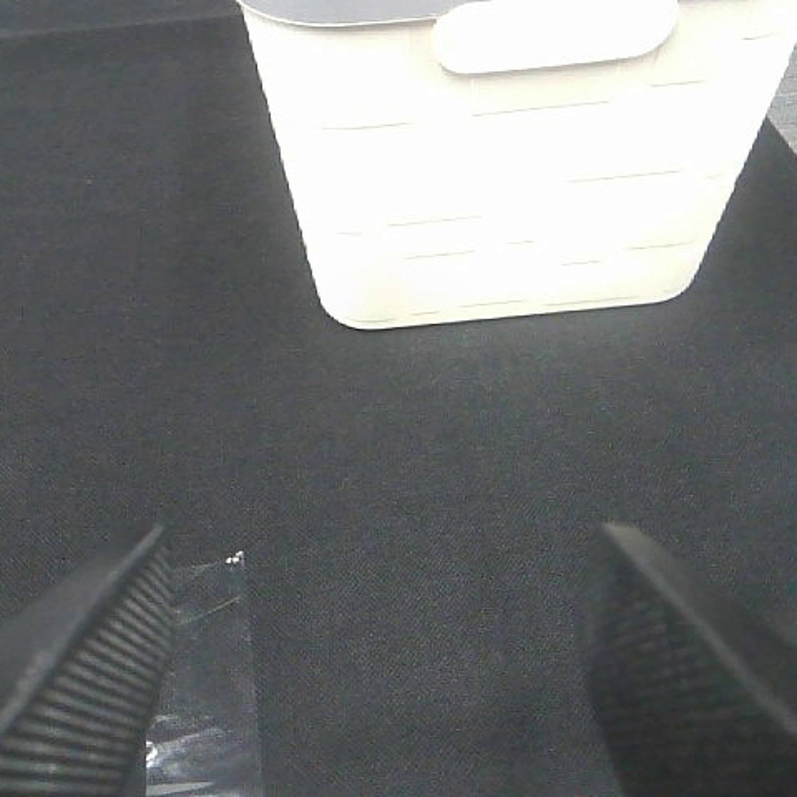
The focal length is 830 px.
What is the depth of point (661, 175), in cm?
38.2
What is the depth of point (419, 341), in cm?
45.8
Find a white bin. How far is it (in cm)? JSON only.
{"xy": [527, 166], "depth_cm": 37.1}
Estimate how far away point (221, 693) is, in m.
0.35
